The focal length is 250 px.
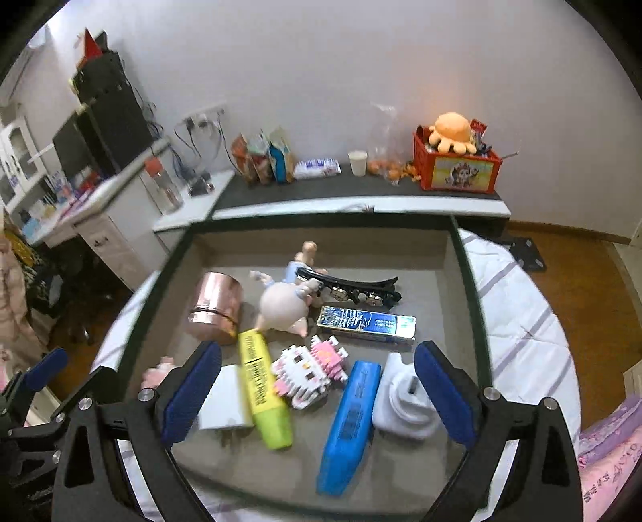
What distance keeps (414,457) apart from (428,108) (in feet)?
3.588

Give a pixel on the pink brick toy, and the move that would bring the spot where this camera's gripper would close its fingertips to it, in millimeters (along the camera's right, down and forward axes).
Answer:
(157, 374), offset (-144, 53, 47)

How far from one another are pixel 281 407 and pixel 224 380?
4.9 centimetres

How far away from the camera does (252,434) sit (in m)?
0.162

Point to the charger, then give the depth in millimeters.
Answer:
(225,402), 161 millimeters

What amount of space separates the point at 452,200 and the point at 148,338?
3.106ft

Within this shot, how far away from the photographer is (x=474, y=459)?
4.2 cm

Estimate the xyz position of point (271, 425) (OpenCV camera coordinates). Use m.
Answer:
(-0.033, 0.108, 0.153)

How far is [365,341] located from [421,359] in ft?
0.326

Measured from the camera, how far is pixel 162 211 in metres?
0.967

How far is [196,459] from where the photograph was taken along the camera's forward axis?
0.488ft

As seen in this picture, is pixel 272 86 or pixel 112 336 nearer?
pixel 112 336

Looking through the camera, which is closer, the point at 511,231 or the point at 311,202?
the point at 311,202

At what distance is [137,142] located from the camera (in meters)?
0.778

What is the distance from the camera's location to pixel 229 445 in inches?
6.19

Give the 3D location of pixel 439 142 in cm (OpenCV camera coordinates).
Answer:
(45.6, -49.1, 74.0)

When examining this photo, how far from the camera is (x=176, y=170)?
1.045 m

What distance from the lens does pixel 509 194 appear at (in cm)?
98.8

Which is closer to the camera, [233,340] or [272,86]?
[233,340]
